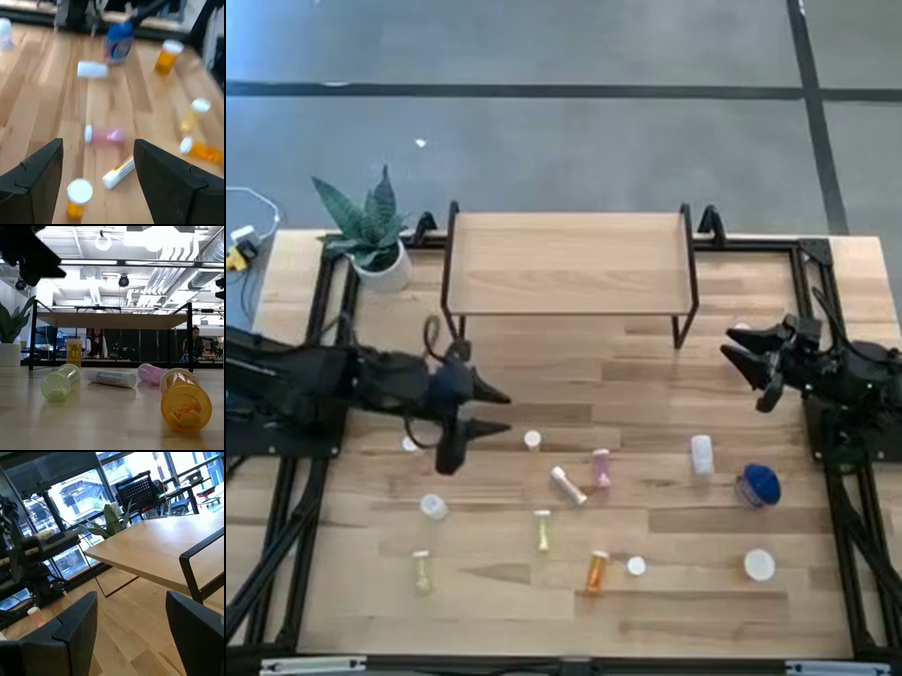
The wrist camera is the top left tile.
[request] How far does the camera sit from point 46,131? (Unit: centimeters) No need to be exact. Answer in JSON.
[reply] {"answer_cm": 32}
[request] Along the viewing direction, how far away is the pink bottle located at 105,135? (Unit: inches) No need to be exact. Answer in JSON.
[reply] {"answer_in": 14}
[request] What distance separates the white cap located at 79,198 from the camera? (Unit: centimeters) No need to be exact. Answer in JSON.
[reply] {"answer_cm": 20}
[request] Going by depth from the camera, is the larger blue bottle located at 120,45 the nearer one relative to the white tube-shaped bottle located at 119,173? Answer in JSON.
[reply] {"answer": false}
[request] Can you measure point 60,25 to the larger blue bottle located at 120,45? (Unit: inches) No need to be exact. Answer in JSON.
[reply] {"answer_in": 8}
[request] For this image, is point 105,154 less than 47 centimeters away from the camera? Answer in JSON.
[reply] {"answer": true}
